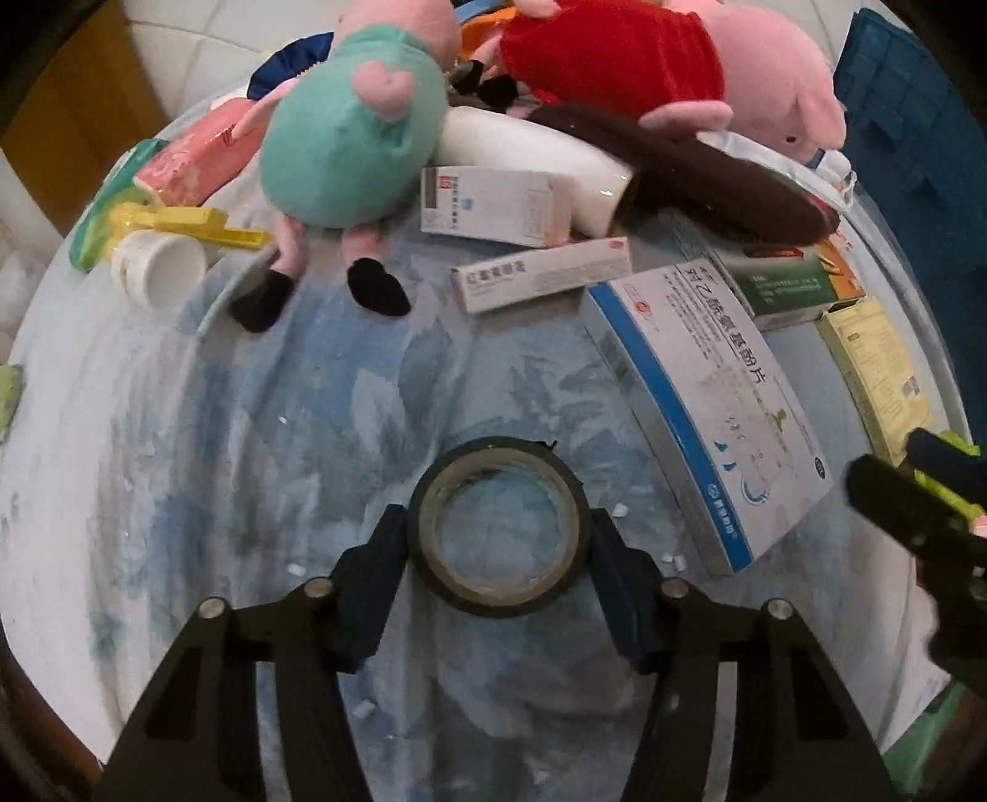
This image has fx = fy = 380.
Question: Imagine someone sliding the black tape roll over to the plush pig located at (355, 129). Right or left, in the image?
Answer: left

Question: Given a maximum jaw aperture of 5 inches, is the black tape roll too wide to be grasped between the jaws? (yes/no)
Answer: No.

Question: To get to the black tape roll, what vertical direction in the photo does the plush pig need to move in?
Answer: down

